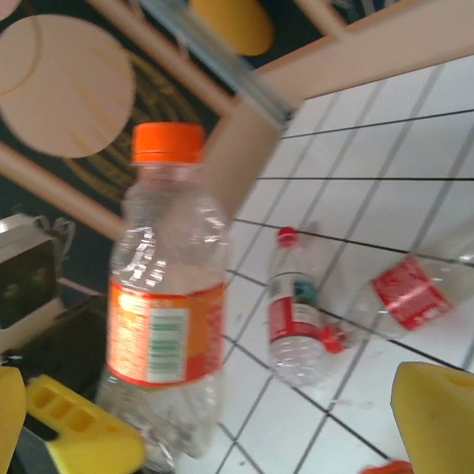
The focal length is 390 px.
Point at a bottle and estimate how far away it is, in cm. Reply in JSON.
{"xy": [301, 336], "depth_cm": 43.2}
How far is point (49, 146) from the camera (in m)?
0.716
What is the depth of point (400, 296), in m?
0.358
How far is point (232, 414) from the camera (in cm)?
52.4
